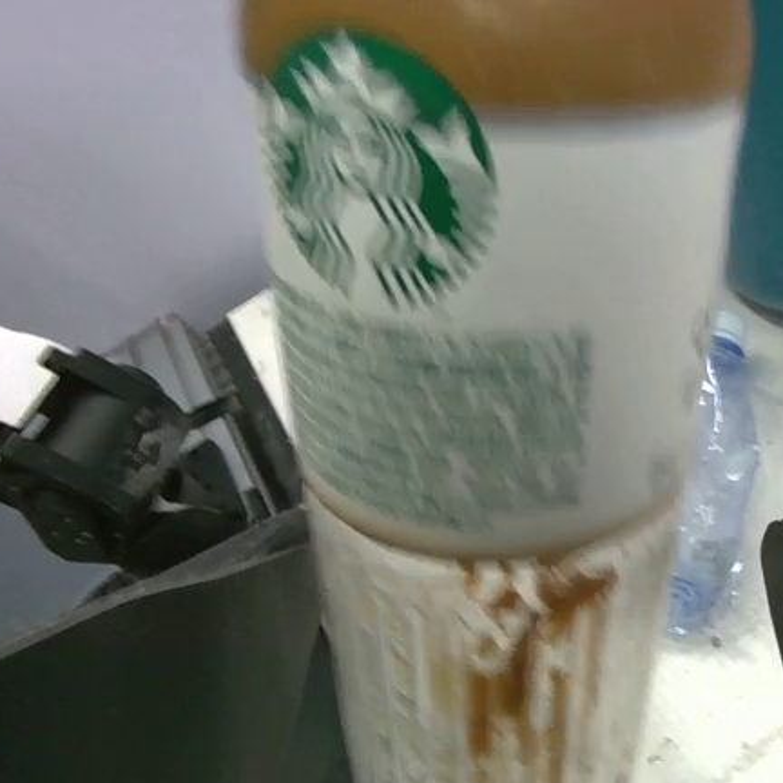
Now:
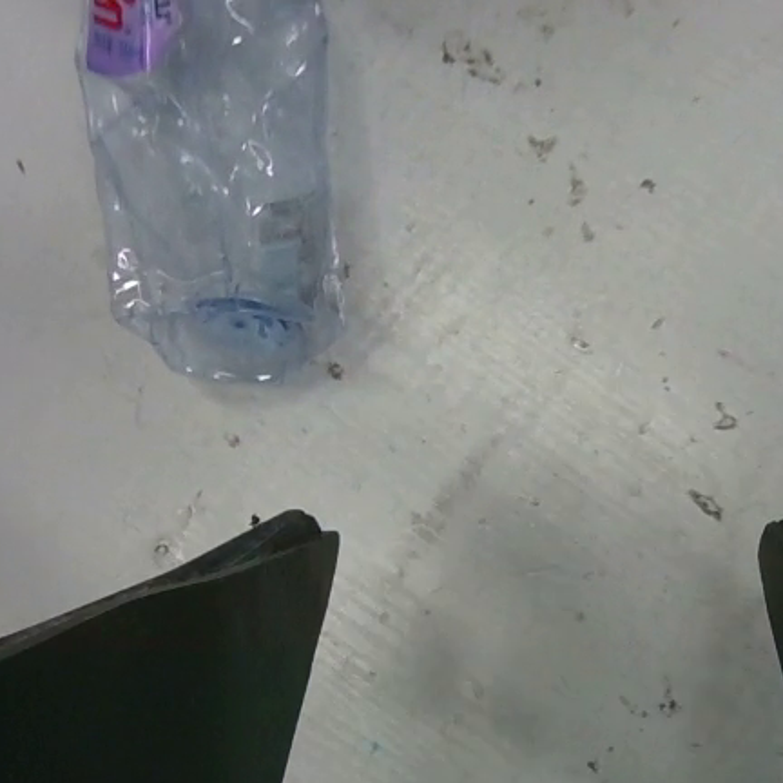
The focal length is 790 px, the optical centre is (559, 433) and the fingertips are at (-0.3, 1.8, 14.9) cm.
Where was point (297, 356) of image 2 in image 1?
[697, 625]
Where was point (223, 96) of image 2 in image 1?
[692, 482]
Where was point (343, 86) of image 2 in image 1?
[760, 489]
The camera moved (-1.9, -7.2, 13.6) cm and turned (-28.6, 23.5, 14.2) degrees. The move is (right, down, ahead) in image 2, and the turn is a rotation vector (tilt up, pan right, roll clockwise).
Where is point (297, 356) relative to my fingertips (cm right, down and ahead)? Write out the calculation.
Same point in image 1: (697, 625)
Lens distortion: small
Corrected for the turn = (697, 625) rotated by (28.6, -23.5, -14.2) degrees = (357, 222)
Shift in y = 222 − 356 = -134 px
Pixels from centre = 222 − 433 = -211 px
Depth = (focal length × move down − pixels from centre × move ahead) / shift = (790 × (-7.2) − (-211) × 13.6) / (-134) = (-5688 − (-2869.6)) / (-134) = -2818.4 / (-134) = 21.0 cm
Right of the camera = (x − centre x) × depth / focal length = (297 − 559) × 21.0 / 790 = -7.0 cm
Down from the camera = (y − centre y) × depth / focal length = (356 − 433) × 21.0 / 790 = -2.0 cm
From the fingertips = (right, down, depth) − fingertips = (-7.0, -2.0, 21.0) − (-0.3, 1.8, 14.9) = (-6.7, -3.8, 6.1) cm
Between the fingers? no
